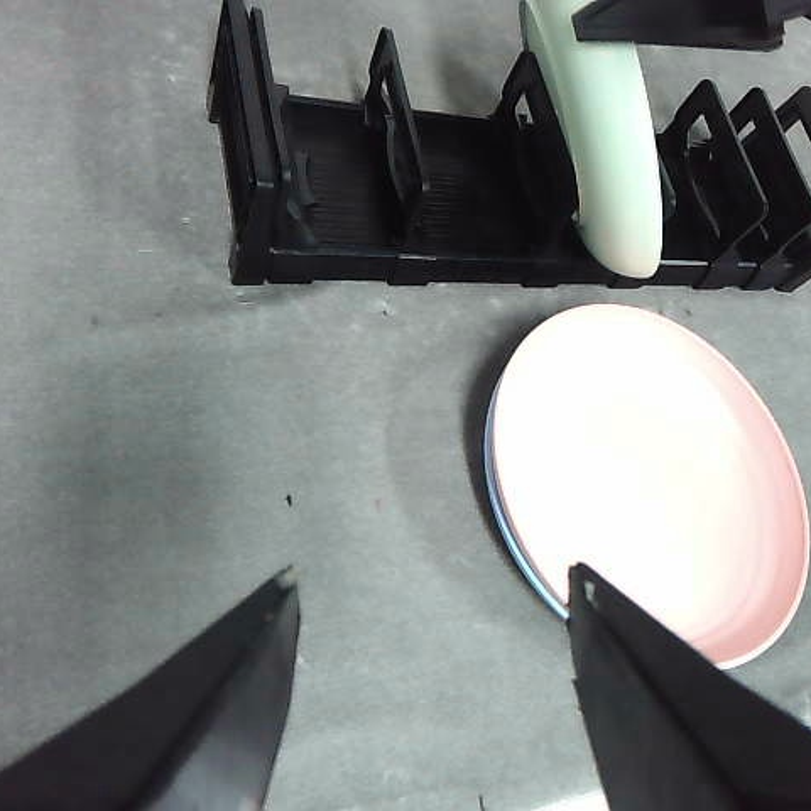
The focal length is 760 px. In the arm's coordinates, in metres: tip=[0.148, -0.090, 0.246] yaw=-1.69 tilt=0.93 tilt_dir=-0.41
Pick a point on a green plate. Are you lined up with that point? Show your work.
Green plate: pixel (600, 146)
Spot straight below the gripper: (241, 745)
Offset right in the image ≈ 0.114 m
Offset up in the image ≈ 0.241 m
Image right, in the arm's axes = (cos(yaw), sin(yaw)) = (cos(-1.69), sin(-1.69)) = (-0.119, -0.993)
Image up, in the arm's axes = (-sin(yaw), cos(yaw)) = (0.993, -0.119)
Move = offset right · image right + offset up · image up = 0.114 · (-0.119, -0.993) + 0.241 · (0.993, -0.119) = (0.226, -0.142) m
New position = tip + move = (0.148, -0.090) + (0.226, -0.142) = (0.374, -0.232) m
Length of the move = √(0.226² + (-0.142)²) = 0.267 m
Lined up (within 0.02 m)? 0.267 ≥ 0.02, so no
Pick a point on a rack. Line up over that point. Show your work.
Rack: pixel (340, 222)
Spot straight below the gripper: (241, 745)
Offset right in the image ≈ 0.019 m
Offset up in the image ≈ 0.266 m
Image right, in the arm's axes = (cos(yaw), sin(yaw)) = (cos(-1.69), sin(-1.69)) = (-0.119, -0.993)
Image up, in the arm's axes = (-sin(yaw), cos(yaw)) = (0.993, -0.119)
Move = offset right · image right + offset up · image up = 0.019 · (-0.119, -0.993) + 0.266 · (0.993, -0.119) = (0.262, -0.051) m
New position = tip + move = (0.148, -0.090) + (0.262, -0.051) = (0.410, -0.141) m
Length of the move = √(0.262² + (-0.051)²) = 0.267 m
Already lined up (within 0.02 m)? 0.267 ≥ 0.02, so no
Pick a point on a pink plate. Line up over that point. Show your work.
Pink plate: pixel (653, 472)
Spot straight below the gripper: (241, 745)
Offset right in the image ≈ 0.214 m
Offset up in the image ≈ 0.148 m
Image right, in the arm's axes = (cos(yaw), sin(yaw)) = (cos(-1.69), sin(-1.69)) = (-0.119, -0.993)
Image up, in the arm's axes = (-sin(yaw), cos(yaw)) = (0.993, -0.119)
Move = offset right · image right + offset up · image up = 0.214 · (-0.119, -0.993) + 0.148 · (0.993, -0.119) = (0.121, -0.230) m
New position = tip + move = (0.148, -0.090) + (0.121, -0.230) = (0.269, -0.320) m
Length of the move = √(0.121² + (-0.230)²) = 0.260 m
Already lined up (within 0.02 m)? 0.260 ≥ 0.02, so no
